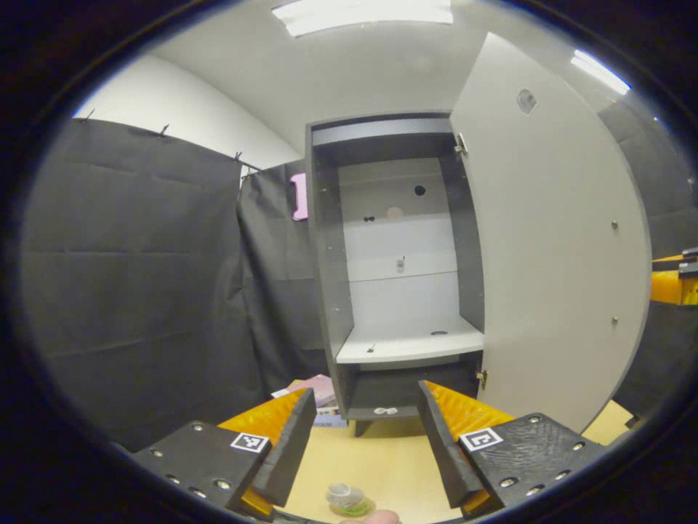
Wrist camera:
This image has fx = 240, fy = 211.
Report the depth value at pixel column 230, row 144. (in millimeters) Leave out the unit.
1687
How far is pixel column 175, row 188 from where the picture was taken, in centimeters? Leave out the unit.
86.6
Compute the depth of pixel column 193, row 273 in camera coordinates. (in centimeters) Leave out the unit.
93.8
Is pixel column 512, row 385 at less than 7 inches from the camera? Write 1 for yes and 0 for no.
0
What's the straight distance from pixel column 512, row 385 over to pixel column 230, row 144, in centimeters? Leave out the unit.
247.8
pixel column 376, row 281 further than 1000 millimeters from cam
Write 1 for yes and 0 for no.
0
